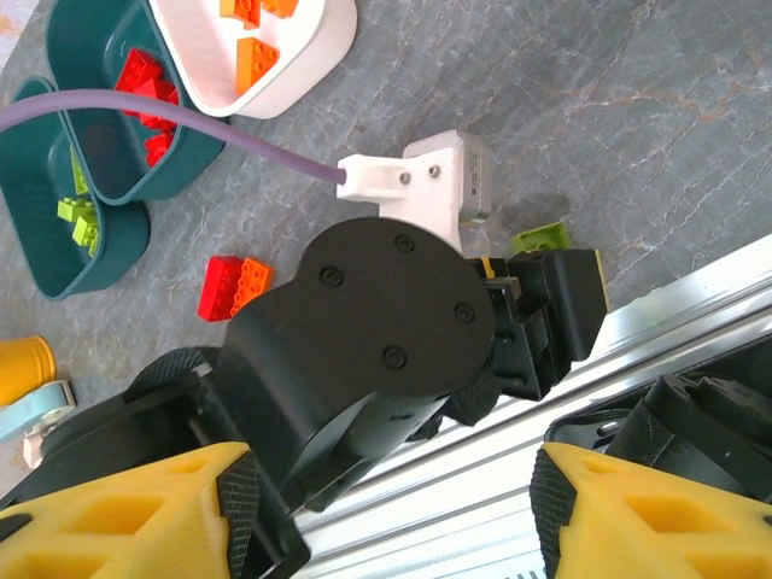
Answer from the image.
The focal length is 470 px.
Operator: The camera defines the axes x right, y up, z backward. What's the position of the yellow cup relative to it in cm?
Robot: (-49.9, -10.9, -64.2)
